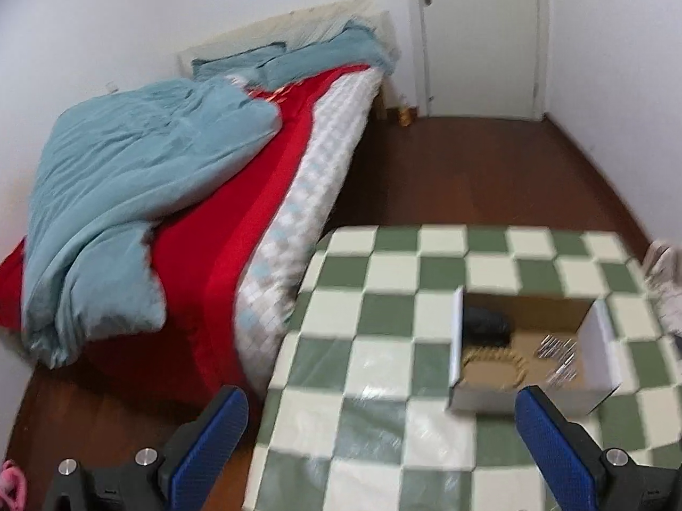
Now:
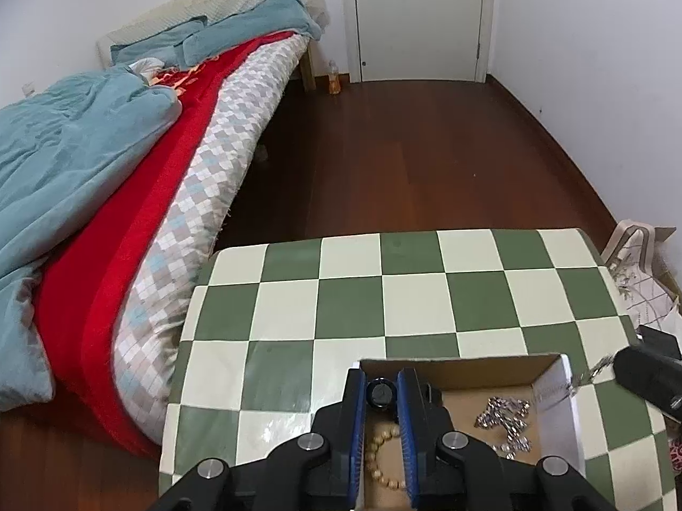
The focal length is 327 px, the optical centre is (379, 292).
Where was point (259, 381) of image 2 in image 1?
[370, 320]
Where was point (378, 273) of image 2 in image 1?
[464, 253]
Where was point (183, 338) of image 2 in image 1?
[303, 289]
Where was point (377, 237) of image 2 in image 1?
[464, 227]
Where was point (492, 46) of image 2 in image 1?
[548, 84]
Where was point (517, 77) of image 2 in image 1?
[571, 115]
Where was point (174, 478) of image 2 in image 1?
[285, 391]
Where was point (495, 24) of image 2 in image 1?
[551, 64]
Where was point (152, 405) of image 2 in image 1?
[264, 342]
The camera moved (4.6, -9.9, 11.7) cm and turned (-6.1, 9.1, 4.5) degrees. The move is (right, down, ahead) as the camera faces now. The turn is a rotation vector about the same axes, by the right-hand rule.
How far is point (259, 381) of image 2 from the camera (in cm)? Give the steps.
Same point in image 1: (370, 320)
Lens distortion: too large to triangulate
Depth ≈ 31.3 cm
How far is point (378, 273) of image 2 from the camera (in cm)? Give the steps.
Same point in image 1: (464, 253)
Lens distortion: small
With the camera's turn undone = (464, 253) rotated by (6.1, -9.1, -4.5) degrees = (407, 214)
Shift in y = 214 - 273 = -59 px
Pixels from centre = 214 - 292 = -78 px
Depth = (focal length × move down - pixels from centre × move ahead) / shift = (327 × (-9.9) - (-78) × 11.7) / (-59) = (-3237.3 - (-912.6)) / (-59) = -2324.7 / (-59) = 39.4 cm
